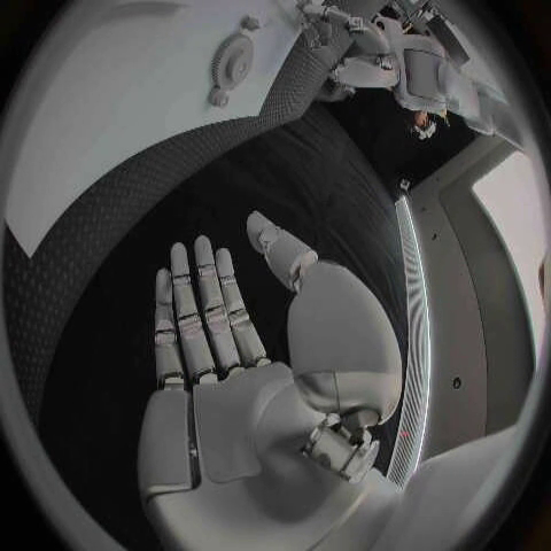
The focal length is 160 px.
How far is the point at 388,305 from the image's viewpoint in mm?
1169

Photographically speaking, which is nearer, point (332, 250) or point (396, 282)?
point (332, 250)

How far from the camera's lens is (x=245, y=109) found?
0.725 ft

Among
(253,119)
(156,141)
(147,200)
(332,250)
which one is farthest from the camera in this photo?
(332,250)

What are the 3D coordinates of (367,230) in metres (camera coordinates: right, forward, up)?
(0.957, 1.324, 0.350)

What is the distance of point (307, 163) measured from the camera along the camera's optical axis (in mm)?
1113

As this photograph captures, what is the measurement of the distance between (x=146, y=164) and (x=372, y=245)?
162.5 cm

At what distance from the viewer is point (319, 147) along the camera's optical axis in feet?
4.365

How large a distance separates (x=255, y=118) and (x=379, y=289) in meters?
1.357

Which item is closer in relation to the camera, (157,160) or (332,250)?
(157,160)

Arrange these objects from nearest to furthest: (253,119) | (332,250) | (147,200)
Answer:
(147,200)
(253,119)
(332,250)

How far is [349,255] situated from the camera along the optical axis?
1.037m

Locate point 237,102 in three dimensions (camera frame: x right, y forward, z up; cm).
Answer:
(-5.5, 18.9, 22.5)

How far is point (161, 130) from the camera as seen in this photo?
113 millimetres

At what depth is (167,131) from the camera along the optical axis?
12.1 centimetres

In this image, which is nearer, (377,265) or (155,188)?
(155,188)

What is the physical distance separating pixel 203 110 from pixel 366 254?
138.4 centimetres

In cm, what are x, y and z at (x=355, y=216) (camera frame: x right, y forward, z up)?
(77.4, 125.4, 42.6)

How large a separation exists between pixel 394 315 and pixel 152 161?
5.760 feet

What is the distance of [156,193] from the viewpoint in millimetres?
177

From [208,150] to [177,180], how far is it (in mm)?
71

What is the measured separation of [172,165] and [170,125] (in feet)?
0.202

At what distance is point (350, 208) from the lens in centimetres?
125.2
